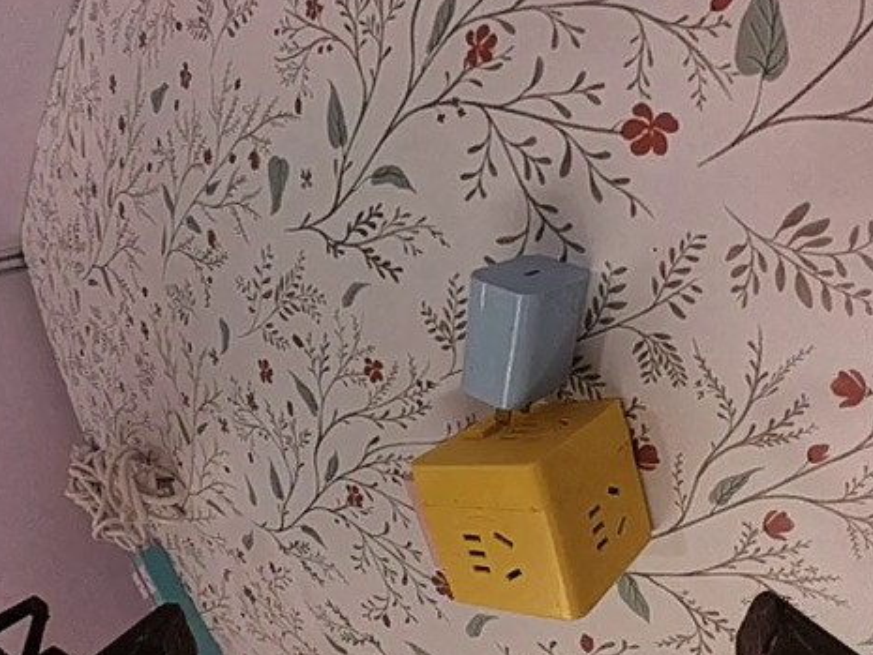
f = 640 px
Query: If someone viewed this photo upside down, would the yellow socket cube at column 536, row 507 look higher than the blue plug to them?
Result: yes
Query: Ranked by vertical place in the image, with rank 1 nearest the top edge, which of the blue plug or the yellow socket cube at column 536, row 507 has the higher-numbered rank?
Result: the yellow socket cube
